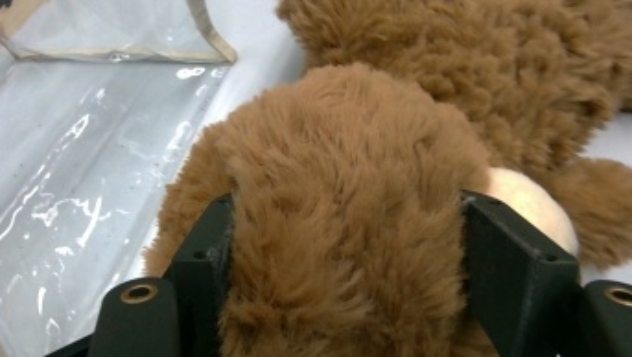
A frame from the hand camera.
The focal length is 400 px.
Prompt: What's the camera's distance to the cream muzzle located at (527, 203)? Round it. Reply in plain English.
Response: Looking through the camera, the cream muzzle located at (527, 203) is about 4 in away.

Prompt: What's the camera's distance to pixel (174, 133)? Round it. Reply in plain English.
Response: Looking through the camera, pixel (174, 133) is about 11 in away.

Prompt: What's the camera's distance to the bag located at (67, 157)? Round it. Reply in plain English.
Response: Looking through the camera, the bag located at (67, 157) is about 11 in away.

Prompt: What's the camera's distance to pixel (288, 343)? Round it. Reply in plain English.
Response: Looking through the camera, pixel (288, 343) is about 3 in away.

